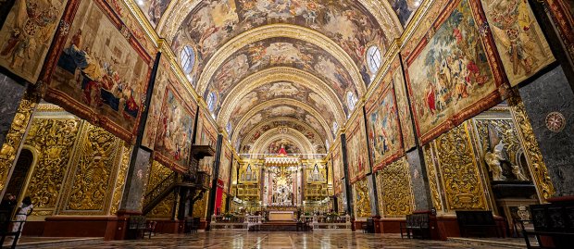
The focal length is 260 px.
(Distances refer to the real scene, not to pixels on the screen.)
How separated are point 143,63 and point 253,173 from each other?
2147 centimetres

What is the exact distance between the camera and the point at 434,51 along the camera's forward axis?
8445mm

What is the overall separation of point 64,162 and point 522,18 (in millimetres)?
14774

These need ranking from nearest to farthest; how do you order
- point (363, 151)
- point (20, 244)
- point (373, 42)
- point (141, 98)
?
point (20, 244) < point (141, 98) < point (373, 42) < point (363, 151)

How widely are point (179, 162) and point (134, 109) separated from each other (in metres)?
4.36

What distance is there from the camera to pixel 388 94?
1192 centimetres

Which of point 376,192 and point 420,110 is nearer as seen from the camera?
point 420,110

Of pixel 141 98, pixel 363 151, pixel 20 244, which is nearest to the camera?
pixel 20 244

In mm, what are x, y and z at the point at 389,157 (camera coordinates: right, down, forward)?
(4721, 1538, 11773)

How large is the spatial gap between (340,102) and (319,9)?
790 cm

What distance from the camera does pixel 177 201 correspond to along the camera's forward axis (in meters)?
12.6

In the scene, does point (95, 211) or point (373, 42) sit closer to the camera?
point (95, 211)

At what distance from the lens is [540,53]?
4.73 meters

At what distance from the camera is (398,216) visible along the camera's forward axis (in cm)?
1294

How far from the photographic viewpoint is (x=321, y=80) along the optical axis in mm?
20469

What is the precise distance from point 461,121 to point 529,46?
2.65 metres

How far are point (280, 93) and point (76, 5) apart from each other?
1943 cm

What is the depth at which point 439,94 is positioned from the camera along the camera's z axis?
8.17 metres

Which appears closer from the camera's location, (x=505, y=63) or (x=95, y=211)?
(x=505, y=63)

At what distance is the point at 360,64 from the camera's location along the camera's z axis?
589 inches

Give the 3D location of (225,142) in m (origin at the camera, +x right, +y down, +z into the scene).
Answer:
(-5.33, 1.52, 22.09)

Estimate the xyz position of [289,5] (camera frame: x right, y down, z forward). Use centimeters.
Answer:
(13, -671, 1433)

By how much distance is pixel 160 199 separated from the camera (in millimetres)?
11516
